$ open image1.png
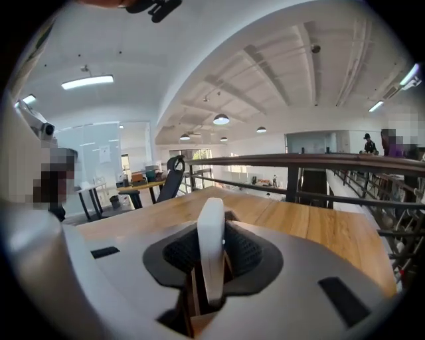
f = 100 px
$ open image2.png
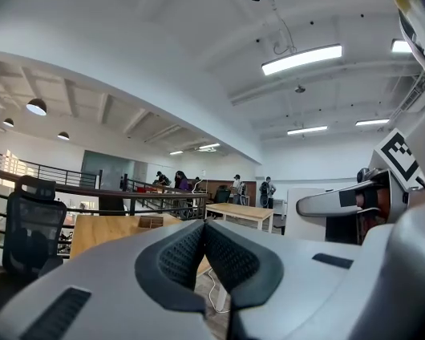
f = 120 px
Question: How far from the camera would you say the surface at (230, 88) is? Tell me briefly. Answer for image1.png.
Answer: Roughly 341 cm.

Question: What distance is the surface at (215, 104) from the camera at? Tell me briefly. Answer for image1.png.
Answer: About 453 cm from the camera.

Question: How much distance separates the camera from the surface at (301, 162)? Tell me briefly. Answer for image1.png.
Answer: I'd estimate 51 cm.

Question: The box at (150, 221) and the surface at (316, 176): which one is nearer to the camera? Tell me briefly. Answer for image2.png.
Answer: It's the box at (150, 221).

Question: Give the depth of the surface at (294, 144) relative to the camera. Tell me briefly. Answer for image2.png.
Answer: That's 500 cm.

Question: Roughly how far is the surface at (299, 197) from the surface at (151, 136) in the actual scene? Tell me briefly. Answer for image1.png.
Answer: Looks like 403 cm.

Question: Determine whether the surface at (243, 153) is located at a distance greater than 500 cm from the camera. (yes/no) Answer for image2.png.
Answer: no

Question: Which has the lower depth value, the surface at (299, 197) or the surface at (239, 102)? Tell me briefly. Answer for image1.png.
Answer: It looks like the surface at (299, 197) is nearer.

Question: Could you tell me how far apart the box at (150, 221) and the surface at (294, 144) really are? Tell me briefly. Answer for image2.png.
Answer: Close to 612 cm.

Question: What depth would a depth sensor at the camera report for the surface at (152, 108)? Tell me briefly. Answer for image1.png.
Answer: 301 cm or so.

